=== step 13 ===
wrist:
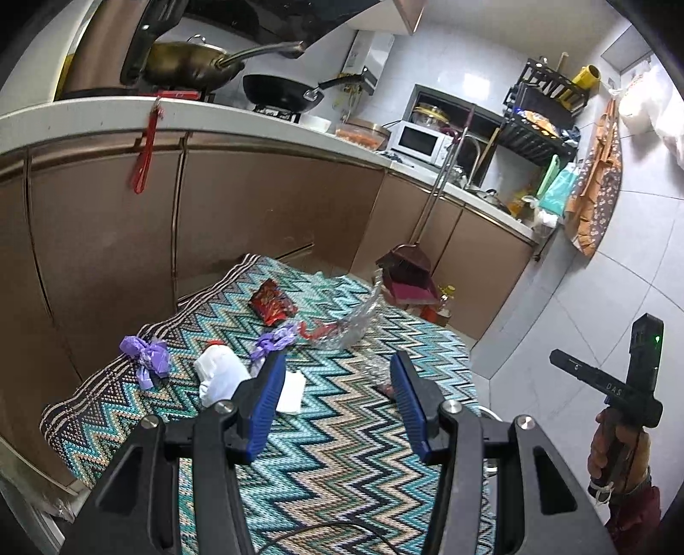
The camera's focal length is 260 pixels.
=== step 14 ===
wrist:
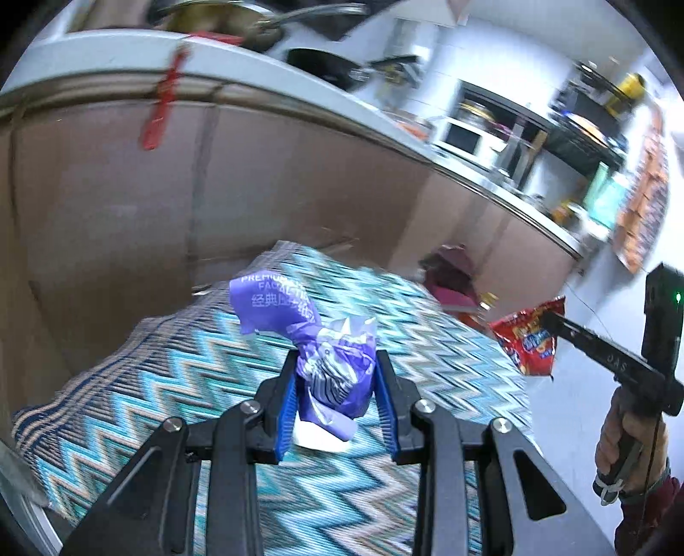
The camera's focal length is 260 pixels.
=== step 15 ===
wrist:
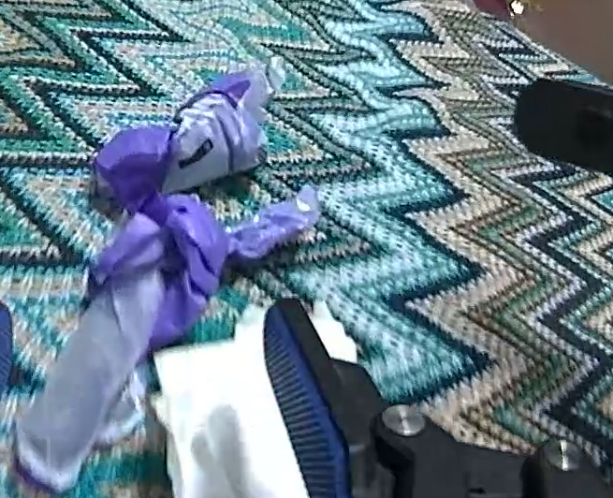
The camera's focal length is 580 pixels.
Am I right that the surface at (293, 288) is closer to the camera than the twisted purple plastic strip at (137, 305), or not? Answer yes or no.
No
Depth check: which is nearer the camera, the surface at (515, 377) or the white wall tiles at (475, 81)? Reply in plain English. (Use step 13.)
The closer one is the surface at (515, 377).
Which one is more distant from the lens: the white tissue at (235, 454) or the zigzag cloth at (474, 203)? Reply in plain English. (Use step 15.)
The zigzag cloth, it's more distant.
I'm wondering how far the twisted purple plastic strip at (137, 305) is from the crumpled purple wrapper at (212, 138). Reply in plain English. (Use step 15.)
Best guess: 0.064 metres.
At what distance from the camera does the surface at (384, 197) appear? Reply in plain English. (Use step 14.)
The surface at (384, 197) sits about 0.875 metres away.
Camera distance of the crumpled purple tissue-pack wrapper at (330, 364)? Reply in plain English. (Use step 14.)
0.099 metres from the camera.
